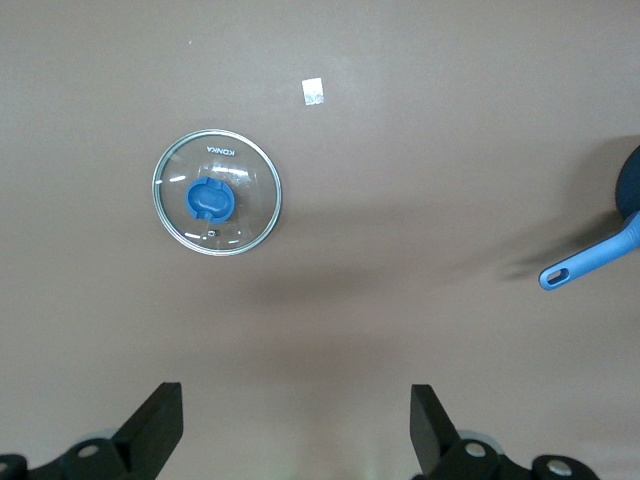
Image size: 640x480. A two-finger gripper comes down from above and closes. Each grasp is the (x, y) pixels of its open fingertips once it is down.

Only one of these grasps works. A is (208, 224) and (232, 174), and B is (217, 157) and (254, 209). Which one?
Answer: A

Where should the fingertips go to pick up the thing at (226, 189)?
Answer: [[196, 170], [233, 222]]

